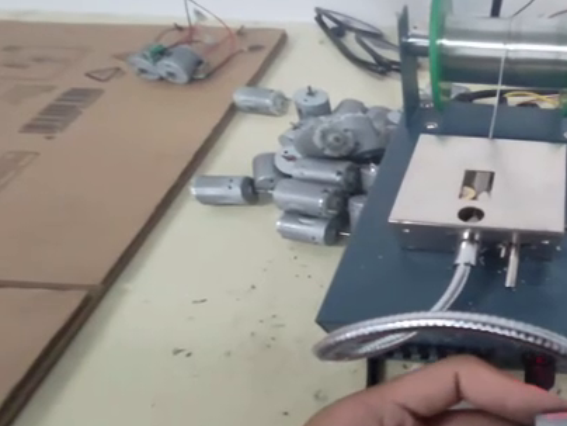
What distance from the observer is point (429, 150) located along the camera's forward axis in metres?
0.19

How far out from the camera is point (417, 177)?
18.1 centimetres

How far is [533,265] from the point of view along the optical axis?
16.0cm

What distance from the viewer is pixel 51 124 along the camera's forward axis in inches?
17.35

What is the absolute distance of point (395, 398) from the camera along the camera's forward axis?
135 millimetres

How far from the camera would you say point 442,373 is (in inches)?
5.35
